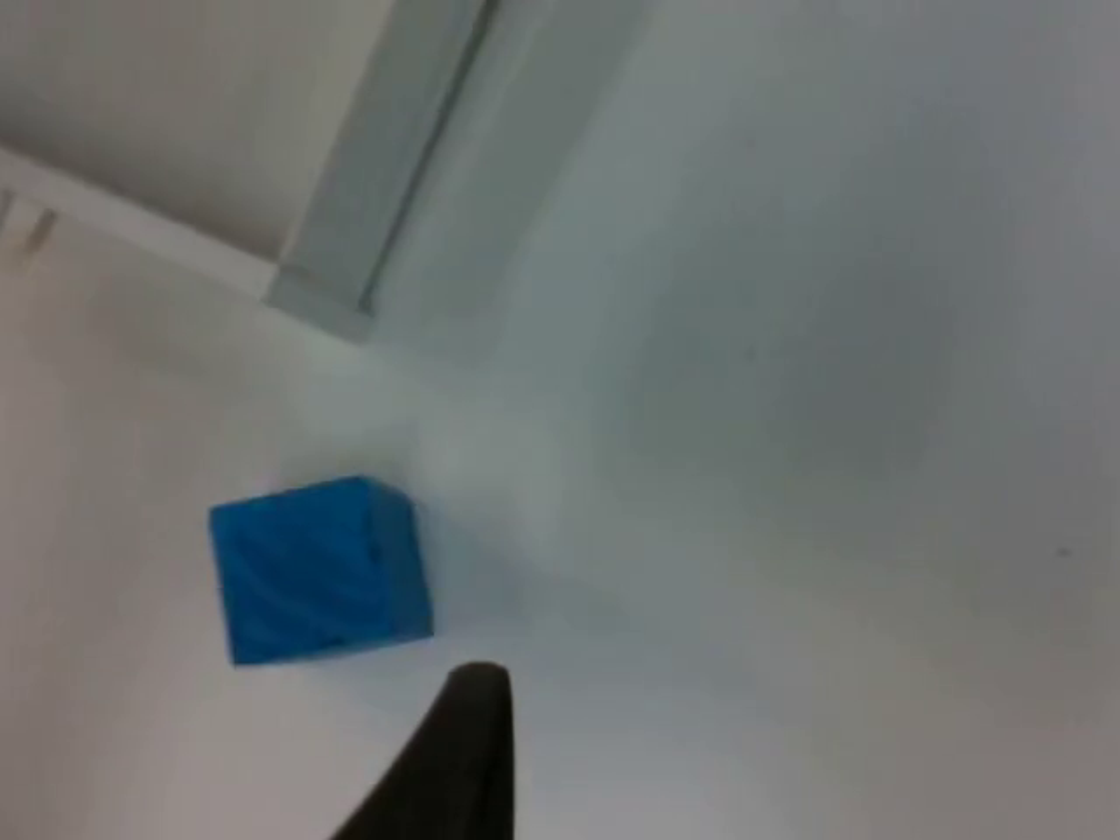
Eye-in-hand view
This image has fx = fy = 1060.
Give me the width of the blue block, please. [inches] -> 2.5
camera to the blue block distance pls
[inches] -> 12.5
